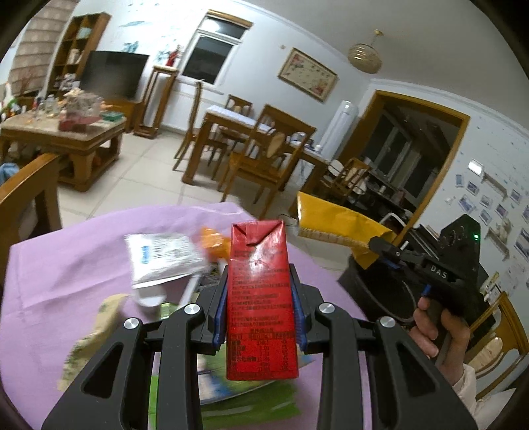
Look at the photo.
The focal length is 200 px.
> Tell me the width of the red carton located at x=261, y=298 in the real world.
Around 1.2 inches
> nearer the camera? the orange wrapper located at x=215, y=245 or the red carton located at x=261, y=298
The red carton
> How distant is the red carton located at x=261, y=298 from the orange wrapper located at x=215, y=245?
Around 7.5 inches
